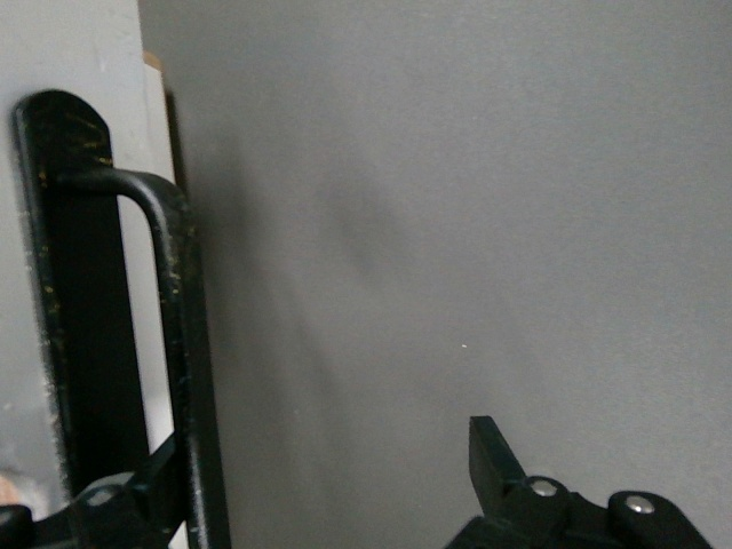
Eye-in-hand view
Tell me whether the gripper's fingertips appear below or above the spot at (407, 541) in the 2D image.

above

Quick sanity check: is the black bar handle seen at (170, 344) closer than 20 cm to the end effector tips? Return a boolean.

true

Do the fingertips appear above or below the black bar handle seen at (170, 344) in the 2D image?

below

